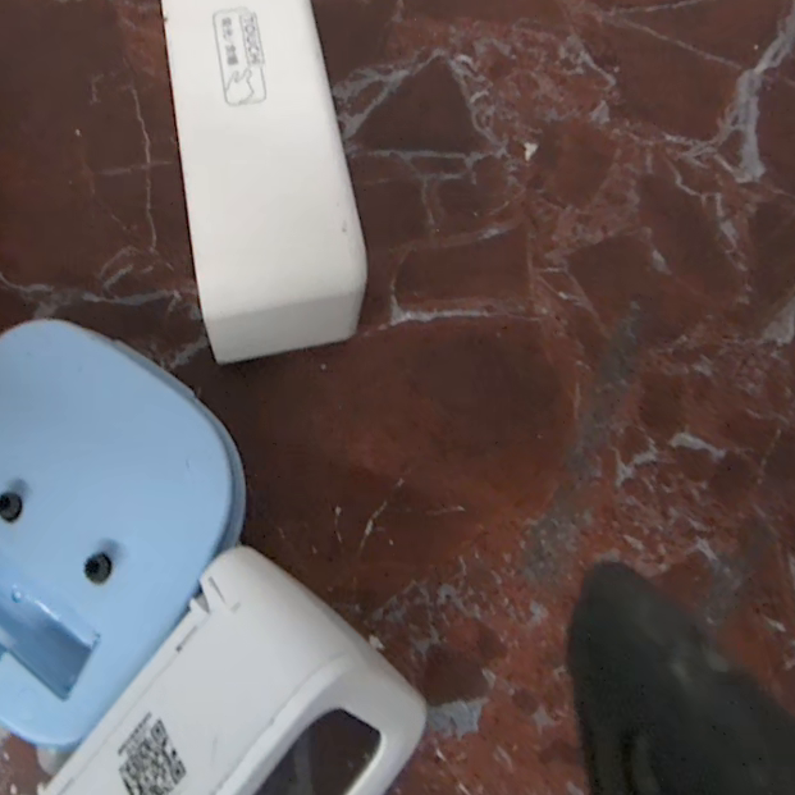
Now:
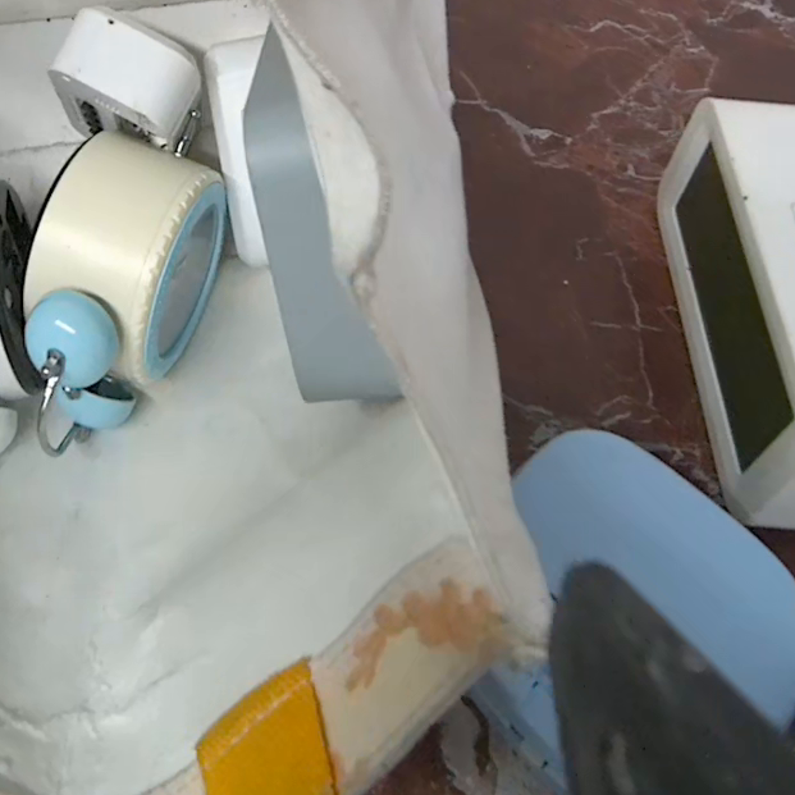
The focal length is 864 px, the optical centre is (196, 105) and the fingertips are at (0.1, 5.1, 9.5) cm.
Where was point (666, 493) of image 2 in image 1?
[98, 370]
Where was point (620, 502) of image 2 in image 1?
[54, 390]
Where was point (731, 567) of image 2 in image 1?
[159, 432]
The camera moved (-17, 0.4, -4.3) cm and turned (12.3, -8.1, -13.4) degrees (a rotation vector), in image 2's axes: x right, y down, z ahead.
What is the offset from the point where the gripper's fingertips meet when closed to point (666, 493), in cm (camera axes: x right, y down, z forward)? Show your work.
In image 1: (98, 370)
Lens distortion: small
Without the rotation = (98, 370) rotated by (-12.3, 8.1, 13.4) degrees = (130, 566)
Shift in x = 130 − 666 = -536 px
Pixels from centre = 130 − 196 = -66 px
Depth = (focal length × move right − pixels from centre × move ahead) / shift = (864 × (-17) − (-66) × (-4.3)) / (-536) = (-14688 − 283.8) / (-536) = -14971.8 / (-536) = 27.9 cm
Right of the camera ≈ 15.2 cm
Down from the camera ≈ 11.8 cm
Offset = (right, down, depth) − fingertips = (15.2, 11.8, 27.9) − (0.1, 5.1, 9.5) = (15.1, 6.7, 18.4) cm
Between the fingers? no
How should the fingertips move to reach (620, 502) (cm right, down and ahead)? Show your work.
In image 1: (54, 390)
Lens distortion: small
Without the rotation = (54, 390) rotated by (-12.3, 8.1, 13.4) degrees = (80, 574)
Shift in x = 80 − 620 = -540 px
Pixels from centre = 80 − 196 = -116 px
Depth = (focal length × move right − pixels from centre × move ahead) / shift = (864 × (-17) − (-116) × (-4.3)) / (-540) = (-14688 − 498.8) / (-540) = -15186.8 / (-540) = 28.1 cm
Right of the camera ≈ 13.8 cm
Down from the camera ≈ 12.1 cm
Offset = (right, down, depth) − fingertips = (13.8, 12.1, 28.1) − (0.1, 5.1, 9.5) = (13.7, 7.0, 18.6) cm
Between the fingers? no
